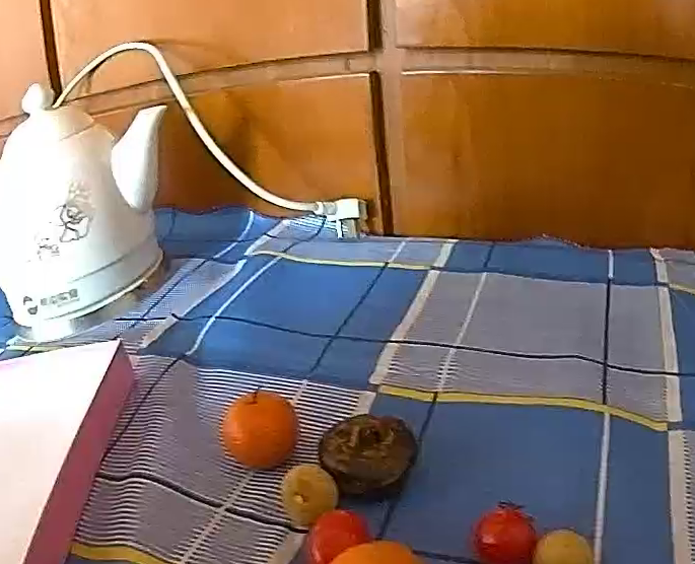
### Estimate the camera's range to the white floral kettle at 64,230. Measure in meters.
0.452 m

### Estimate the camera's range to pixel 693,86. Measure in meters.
0.435 m

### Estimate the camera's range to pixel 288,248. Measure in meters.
0.549 m

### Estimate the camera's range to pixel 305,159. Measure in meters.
0.584 m

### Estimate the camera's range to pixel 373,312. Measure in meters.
0.436 m

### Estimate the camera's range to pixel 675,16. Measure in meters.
0.415 m

